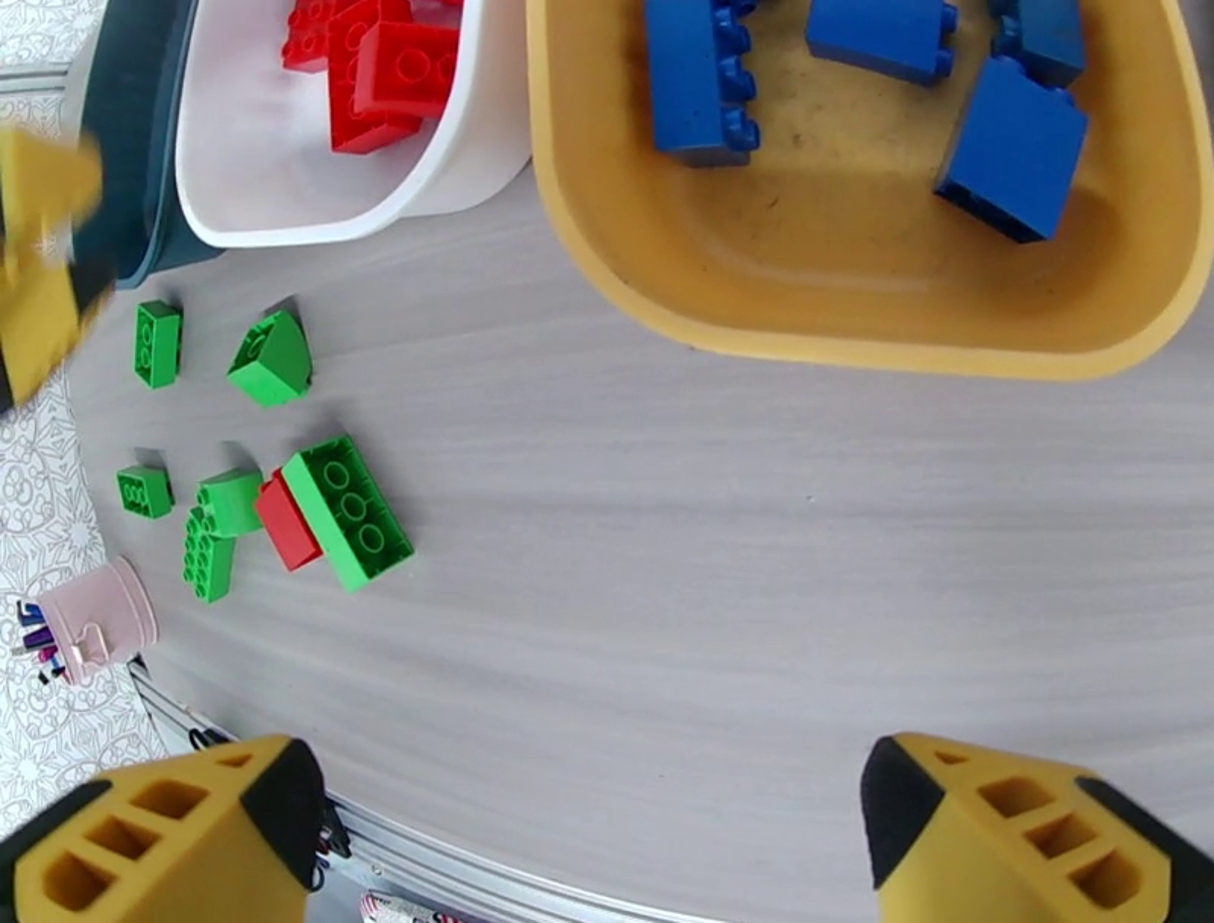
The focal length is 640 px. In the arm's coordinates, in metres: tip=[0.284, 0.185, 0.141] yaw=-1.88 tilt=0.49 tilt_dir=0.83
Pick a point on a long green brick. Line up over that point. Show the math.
Long green brick: pixel (351, 510)
Where the gripper would land: (782, 516)
Error right in the picture ≈ -0.177 m
Error up in the picture ≈ -0.019 m
Picture right, in the arm's axes = (cos(yaw), sin(yaw)) = (cos(-1.88), sin(-1.88)) = (-0.304, -0.953)
Picture up, in the arm's axes = (-sin(yaw), cos(yaw)) = (0.953, -0.304)
Move = error right × picture right + error up × picture up = -0.177 × (-0.304, -0.953) + (-0.019) × (0.953, -0.304) = (0.036, 0.174) m
Goal = tip + move = (0.284, 0.185) + (0.036, 0.174) = (0.320, 0.359) m
Distance to move = √(0.036² + 0.174²) = 0.178 m
Lined up already (within 0.02 m)? 0.178 ≥ 0.02, so no
